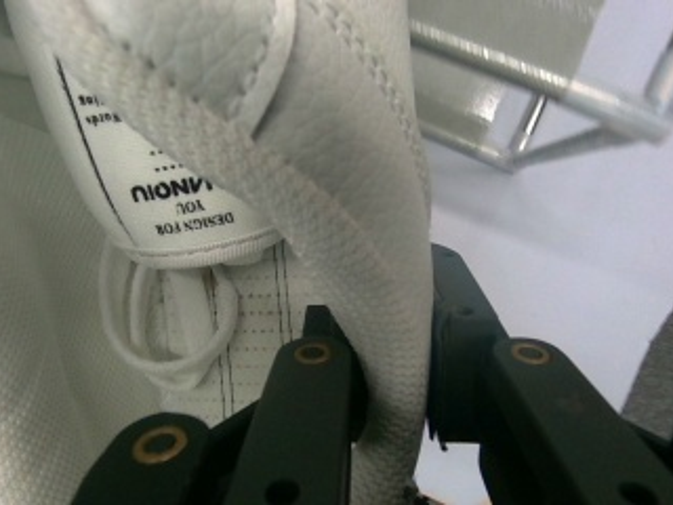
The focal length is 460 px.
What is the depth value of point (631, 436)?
Roughly 53 millimetres
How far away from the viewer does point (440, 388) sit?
Roughly 77 millimetres
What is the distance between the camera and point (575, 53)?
Roughly 143 millimetres
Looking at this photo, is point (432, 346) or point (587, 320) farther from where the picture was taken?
Point (587, 320)
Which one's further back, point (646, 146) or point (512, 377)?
Point (646, 146)
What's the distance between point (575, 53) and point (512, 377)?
Roughly 124 millimetres
